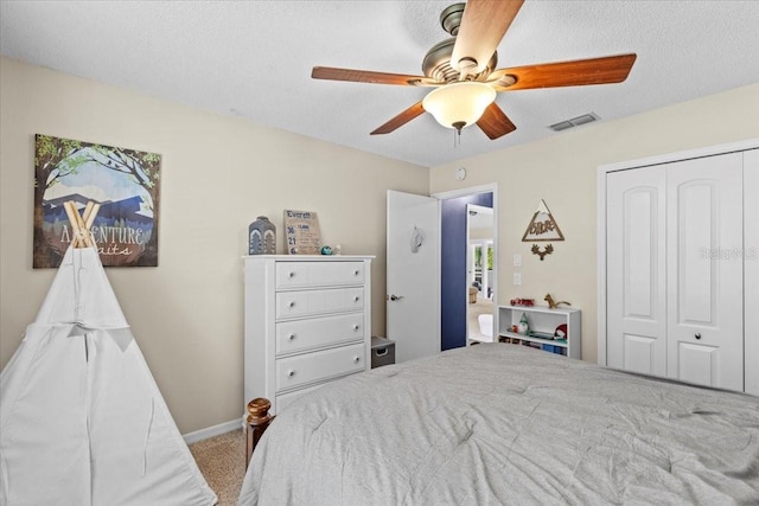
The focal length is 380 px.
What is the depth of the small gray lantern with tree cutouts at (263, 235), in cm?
283.8
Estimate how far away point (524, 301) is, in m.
3.389
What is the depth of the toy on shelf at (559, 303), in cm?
324.3
